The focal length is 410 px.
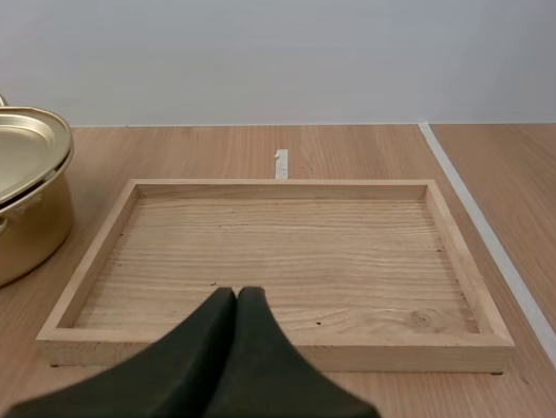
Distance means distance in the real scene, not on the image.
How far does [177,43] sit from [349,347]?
353 millimetres

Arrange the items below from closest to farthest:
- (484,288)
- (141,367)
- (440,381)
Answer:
1. (141,367)
2. (440,381)
3. (484,288)

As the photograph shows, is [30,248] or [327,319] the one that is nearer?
[327,319]

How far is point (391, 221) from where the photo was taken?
326mm

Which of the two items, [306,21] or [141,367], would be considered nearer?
[141,367]

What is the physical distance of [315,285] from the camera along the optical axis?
27.8 centimetres

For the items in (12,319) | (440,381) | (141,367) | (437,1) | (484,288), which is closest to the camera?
(141,367)

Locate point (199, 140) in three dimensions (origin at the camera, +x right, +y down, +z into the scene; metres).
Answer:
(-0.088, -0.077, 0.459)

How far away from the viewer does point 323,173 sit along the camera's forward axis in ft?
1.31

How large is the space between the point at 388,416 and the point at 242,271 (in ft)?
0.42

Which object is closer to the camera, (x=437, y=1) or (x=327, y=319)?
(x=327, y=319)

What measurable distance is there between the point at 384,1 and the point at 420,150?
6.05 inches

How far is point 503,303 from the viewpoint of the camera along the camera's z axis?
0.27 m

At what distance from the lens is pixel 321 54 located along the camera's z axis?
43.1 cm

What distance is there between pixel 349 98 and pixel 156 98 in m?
0.22

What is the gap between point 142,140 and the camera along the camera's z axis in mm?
463

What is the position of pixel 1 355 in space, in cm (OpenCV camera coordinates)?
(-16.7, 8.8, 25.2)

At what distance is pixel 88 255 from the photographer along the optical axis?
0.931 feet

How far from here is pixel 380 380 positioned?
0.23 meters

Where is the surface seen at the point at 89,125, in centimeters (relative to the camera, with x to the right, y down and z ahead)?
(-22.6, -10.1, 49.3)

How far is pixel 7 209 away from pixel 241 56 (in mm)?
275

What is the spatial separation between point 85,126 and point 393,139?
363 millimetres

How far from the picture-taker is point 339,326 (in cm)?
25.1
